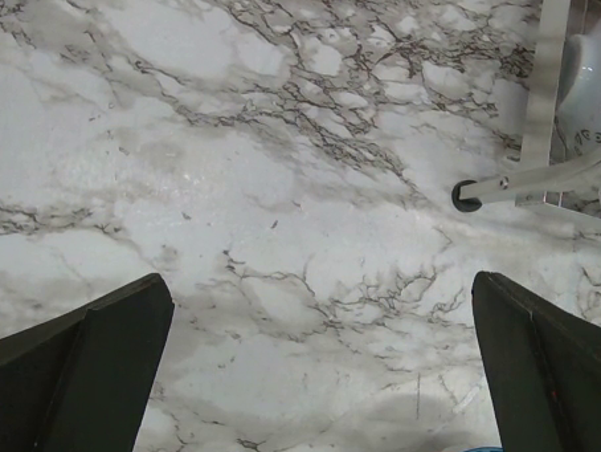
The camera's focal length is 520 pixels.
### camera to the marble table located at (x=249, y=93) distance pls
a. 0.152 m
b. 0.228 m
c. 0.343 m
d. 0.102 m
c

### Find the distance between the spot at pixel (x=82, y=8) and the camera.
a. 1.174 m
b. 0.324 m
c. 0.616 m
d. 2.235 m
b

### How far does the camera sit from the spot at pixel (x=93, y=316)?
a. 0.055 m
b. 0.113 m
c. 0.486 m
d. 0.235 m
b

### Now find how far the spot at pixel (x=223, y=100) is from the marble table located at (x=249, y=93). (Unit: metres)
0.018 m

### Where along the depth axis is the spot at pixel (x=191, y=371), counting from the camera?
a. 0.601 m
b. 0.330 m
b

